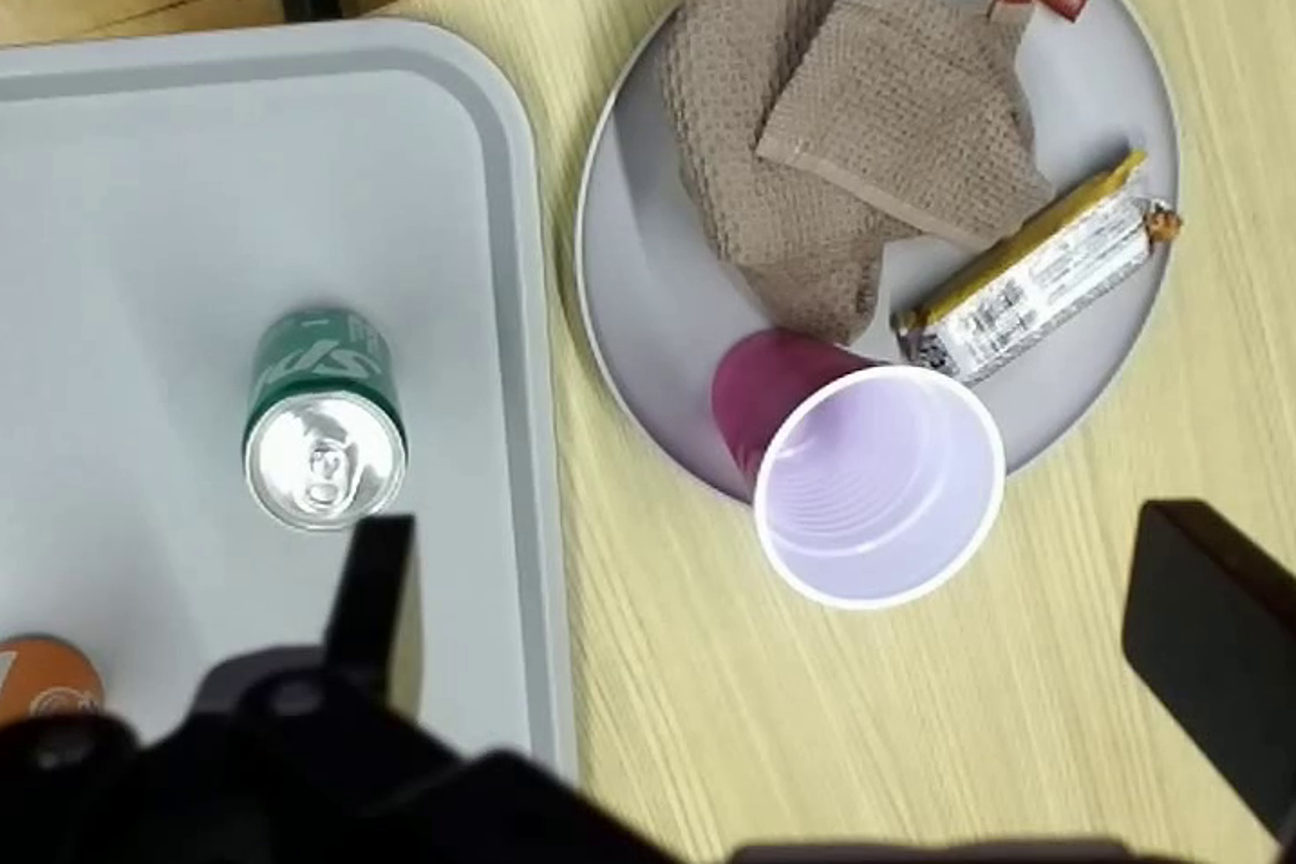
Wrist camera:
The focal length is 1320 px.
the magenta plastic cup width (real): 10.1 cm
nearest to cam (the crumpled brown cloth|the round lilac-grey plate): the crumpled brown cloth
